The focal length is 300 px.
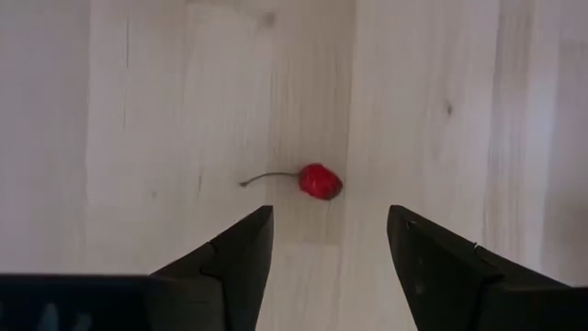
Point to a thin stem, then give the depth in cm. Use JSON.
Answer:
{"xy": [276, 174], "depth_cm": 17.5}

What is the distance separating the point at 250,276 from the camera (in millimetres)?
90

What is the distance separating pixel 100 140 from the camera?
0.157m

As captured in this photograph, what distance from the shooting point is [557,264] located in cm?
21.4

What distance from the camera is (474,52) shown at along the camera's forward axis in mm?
192

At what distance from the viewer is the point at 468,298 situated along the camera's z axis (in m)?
0.063

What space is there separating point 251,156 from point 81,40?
106 mm

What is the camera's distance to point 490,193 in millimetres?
200

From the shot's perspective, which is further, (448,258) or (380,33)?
(380,33)

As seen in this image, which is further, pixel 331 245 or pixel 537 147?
pixel 537 147

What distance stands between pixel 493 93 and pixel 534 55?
0.041 meters

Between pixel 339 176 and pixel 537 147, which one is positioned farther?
pixel 537 147

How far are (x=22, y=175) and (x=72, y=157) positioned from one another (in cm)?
2.5

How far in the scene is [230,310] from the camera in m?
0.074

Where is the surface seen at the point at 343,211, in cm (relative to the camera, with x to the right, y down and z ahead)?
(2.9, 2.6, 18.3)

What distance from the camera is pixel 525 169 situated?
20.4cm

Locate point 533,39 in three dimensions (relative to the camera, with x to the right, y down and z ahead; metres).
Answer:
(0.160, -0.088, 0.199)

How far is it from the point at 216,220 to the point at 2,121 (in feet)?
0.386
